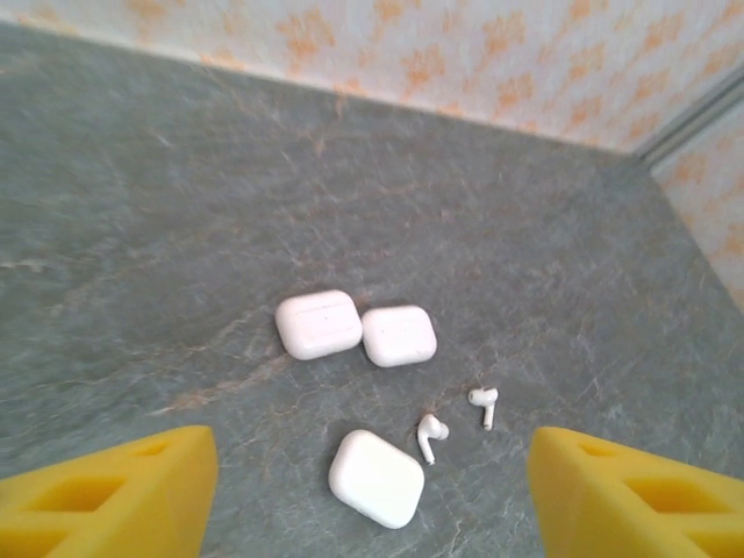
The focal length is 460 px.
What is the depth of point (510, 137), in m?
0.595
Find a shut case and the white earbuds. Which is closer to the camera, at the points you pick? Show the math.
Shut case: at (374, 477), depth ≈ 27.7 cm
White earbuds: at (429, 427), depth ≈ 31.9 cm
Compare the depths: 27.7 < 31.9
Closer: shut case
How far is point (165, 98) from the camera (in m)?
0.380
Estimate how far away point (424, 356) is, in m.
0.343
